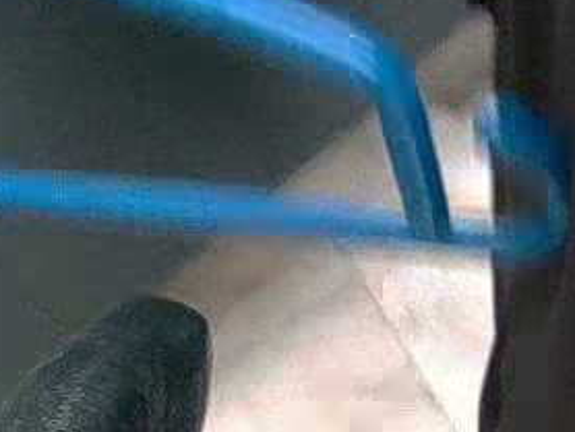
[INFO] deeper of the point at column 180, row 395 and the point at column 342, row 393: the point at column 342, row 393
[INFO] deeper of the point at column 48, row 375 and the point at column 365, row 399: the point at column 365, row 399
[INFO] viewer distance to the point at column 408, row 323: 91 cm
